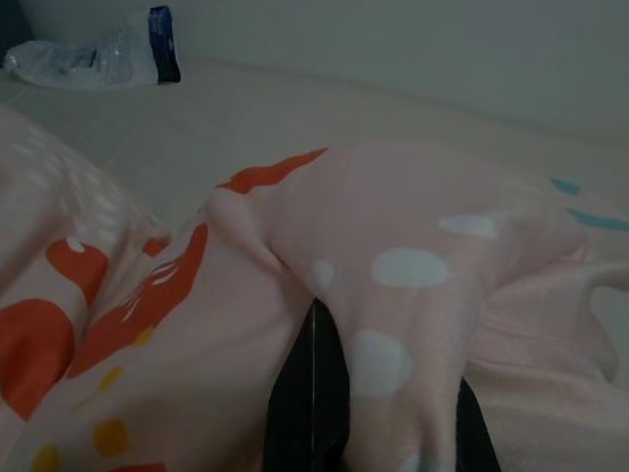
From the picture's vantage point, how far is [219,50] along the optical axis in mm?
960

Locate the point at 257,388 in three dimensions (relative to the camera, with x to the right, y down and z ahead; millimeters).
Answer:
(-12, 33, 100)

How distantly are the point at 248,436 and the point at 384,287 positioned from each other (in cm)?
4.5

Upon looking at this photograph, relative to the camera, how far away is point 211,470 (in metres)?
0.098

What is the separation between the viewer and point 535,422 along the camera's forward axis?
0.092 meters

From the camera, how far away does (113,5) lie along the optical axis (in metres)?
0.947

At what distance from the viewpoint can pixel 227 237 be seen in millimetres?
146

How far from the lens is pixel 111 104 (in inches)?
33.78

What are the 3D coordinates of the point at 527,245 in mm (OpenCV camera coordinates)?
(54, 2, 116)

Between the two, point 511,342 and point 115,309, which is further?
point 115,309

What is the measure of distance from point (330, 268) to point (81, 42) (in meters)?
1.137

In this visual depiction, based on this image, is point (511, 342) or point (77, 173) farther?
point (77, 173)

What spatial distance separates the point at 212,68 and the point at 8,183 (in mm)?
805

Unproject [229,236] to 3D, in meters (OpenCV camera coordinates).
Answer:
(-0.027, 0.000, 0.145)

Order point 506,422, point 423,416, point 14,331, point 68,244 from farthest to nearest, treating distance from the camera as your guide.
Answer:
point 68,244 → point 14,331 → point 506,422 → point 423,416

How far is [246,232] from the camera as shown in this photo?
141mm

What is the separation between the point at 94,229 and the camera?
25.4 centimetres

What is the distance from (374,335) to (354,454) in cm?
1.8

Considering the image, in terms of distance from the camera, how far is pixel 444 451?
0.204 feet

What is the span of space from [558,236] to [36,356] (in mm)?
186

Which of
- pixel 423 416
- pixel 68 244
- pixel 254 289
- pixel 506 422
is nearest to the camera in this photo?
pixel 423 416

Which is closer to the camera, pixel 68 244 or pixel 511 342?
pixel 511 342

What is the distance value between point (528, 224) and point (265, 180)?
0.276 ft
